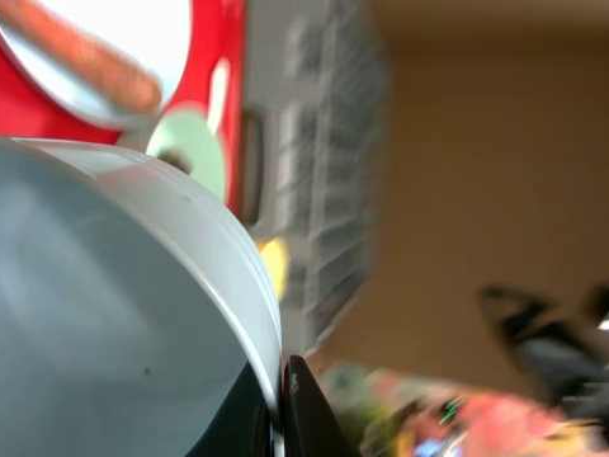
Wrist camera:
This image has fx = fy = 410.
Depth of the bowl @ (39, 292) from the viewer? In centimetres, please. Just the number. 12.3
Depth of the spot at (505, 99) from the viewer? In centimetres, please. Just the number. 90.1
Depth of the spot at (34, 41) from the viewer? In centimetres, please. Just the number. 22.1
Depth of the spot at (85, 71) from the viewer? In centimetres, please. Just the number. 25.1
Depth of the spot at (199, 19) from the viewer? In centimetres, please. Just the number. 39.0
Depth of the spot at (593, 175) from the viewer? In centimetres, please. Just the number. 87.2
